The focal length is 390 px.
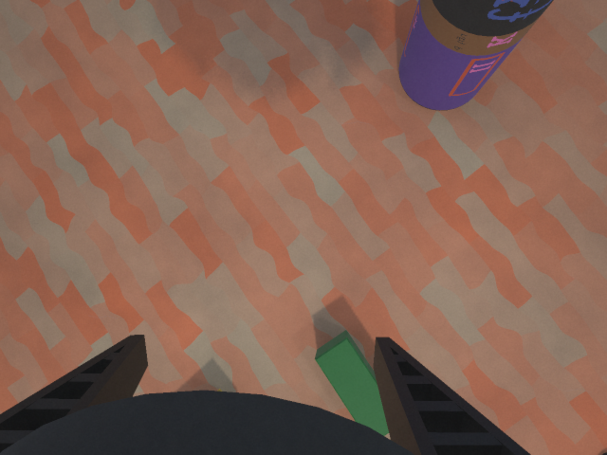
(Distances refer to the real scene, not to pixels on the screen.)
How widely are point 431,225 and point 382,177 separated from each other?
0.042 meters

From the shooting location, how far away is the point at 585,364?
23.0 centimetres

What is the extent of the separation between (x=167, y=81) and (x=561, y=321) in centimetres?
29.4

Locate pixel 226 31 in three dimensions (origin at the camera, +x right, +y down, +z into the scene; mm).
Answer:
(-53, -134, 268)

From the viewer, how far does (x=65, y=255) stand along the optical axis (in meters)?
0.264

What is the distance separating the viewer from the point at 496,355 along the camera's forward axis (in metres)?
0.235

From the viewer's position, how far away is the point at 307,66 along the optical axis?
26.1 centimetres

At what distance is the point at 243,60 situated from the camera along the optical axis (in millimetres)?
265

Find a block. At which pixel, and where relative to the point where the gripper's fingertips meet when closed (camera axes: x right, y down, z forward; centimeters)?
(353,380), offset (3.9, 5.0, 10.6)

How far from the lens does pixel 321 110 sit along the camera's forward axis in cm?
25.7

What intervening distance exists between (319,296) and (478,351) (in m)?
0.101

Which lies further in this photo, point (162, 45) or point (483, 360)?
point (162, 45)

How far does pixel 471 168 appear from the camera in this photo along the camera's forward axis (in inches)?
9.66

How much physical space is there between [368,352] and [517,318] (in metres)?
0.091

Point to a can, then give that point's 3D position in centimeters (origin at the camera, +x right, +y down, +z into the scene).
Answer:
(461,46), at (7.1, -8.1, 17.6)

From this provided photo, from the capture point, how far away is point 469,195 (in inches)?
9.61

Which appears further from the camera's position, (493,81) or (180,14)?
(180,14)

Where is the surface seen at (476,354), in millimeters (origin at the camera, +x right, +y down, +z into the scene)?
(104, 77, 236)

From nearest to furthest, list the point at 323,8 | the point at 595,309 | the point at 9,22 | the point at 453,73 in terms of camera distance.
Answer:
1. the point at 453,73
2. the point at 595,309
3. the point at 323,8
4. the point at 9,22
